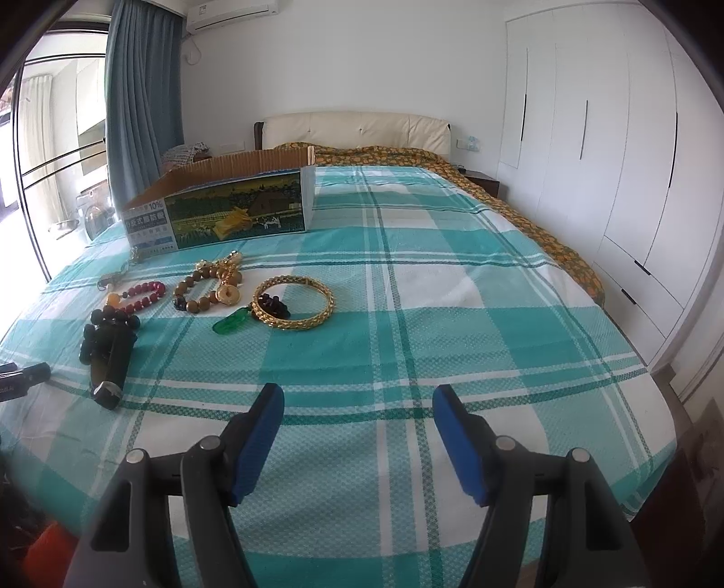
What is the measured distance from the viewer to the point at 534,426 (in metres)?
0.134

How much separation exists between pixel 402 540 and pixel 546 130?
2.646m

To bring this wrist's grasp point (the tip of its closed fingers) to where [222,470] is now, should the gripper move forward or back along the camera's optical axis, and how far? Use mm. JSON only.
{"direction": "back", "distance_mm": 66}

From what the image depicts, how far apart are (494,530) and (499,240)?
1.185 feet

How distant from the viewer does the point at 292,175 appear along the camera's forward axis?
295mm

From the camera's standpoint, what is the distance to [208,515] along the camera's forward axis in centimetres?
4.5

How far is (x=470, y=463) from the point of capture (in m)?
0.070

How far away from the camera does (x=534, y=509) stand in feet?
0.309

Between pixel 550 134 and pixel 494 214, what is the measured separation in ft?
7.014

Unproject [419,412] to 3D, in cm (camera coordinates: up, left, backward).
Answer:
(-5.7, -3.6, -14.9)

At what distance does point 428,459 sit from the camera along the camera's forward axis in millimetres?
126

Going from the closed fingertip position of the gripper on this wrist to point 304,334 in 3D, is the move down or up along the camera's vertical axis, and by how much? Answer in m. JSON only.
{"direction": "up", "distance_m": 0.021}

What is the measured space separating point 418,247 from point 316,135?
7.296 feet

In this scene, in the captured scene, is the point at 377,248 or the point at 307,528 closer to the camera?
the point at 307,528

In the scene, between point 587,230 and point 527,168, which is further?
point 527,168

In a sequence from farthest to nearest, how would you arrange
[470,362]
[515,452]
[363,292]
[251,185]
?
[251,185]
[363,292]
[470,362]
[515,452]

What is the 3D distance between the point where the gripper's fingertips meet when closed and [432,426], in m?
0.051

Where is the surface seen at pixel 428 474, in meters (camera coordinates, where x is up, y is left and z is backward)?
(-0.081, -0.036, -0.120)

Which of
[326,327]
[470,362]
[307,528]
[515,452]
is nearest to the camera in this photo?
[515,452]

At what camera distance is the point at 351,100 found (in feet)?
6.366

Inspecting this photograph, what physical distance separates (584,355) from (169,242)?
49.1 cm

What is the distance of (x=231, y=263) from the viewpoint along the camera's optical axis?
281 millimetres

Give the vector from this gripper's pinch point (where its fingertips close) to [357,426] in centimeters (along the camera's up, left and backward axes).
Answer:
(-2.6, 0.1, -1.4)

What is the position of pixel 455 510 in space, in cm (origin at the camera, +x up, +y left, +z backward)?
(-9.5, -4.8, -10.3)

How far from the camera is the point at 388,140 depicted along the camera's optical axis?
2.048 m

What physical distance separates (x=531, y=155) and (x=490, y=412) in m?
2.649

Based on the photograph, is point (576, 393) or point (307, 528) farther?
point (576, 393)
